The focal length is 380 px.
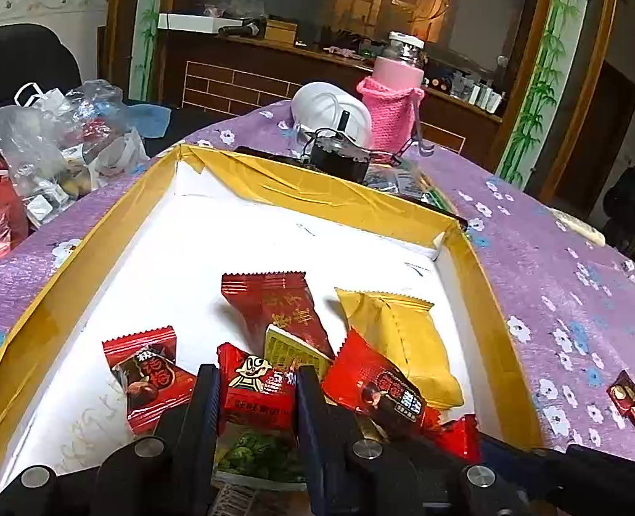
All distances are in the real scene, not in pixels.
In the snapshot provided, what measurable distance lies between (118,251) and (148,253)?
0.03 meters

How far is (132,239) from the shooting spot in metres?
0.21

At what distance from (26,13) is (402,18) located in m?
1.35

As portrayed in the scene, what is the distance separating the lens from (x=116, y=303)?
180mm

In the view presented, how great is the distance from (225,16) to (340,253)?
4.341 feet

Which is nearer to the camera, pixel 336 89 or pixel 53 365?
pixel 53 365

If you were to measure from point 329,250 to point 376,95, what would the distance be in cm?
27.7

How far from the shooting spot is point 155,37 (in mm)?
1211

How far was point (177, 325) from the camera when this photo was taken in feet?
0.60

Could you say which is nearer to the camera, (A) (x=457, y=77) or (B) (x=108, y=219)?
(B) (x=108, y=219)

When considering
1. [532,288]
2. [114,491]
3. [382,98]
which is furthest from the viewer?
[382,98]

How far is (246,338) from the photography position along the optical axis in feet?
0.63

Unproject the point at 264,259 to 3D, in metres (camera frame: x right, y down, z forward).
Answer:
(-0.035, 0.001, 0.247)

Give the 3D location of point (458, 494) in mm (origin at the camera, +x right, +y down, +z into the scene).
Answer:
(33, 49, 66)

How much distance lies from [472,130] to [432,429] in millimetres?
1185

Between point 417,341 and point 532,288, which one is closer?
point 417,341

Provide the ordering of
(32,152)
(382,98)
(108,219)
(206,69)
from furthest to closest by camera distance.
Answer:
(206,69) → (32,152) → (382,98) → (108,219)

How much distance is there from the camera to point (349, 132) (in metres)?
0.43

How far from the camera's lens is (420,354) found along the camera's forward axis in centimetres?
17.7

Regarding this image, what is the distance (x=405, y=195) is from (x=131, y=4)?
4.749 feet

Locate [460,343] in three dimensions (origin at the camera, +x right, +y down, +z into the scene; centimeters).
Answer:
(9.8, 5.5, 23.7)

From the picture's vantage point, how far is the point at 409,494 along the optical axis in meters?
0.06

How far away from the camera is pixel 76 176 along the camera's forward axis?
76.9cm
